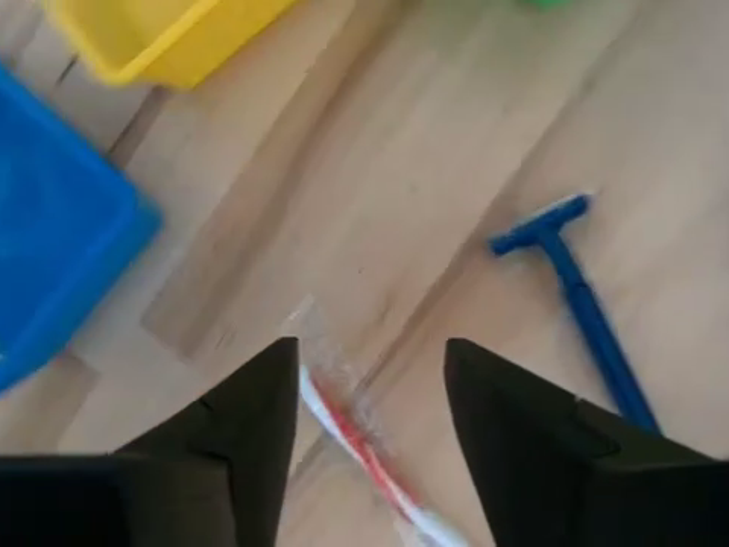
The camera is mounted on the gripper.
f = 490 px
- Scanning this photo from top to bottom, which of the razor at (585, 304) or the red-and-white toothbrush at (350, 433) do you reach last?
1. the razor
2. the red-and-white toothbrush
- 2. the red-and-white toothbrush
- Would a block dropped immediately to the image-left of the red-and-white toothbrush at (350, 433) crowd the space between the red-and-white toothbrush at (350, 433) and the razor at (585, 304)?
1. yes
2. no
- 2. no
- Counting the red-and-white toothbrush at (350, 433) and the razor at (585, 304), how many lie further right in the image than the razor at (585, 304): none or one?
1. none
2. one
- 1. none
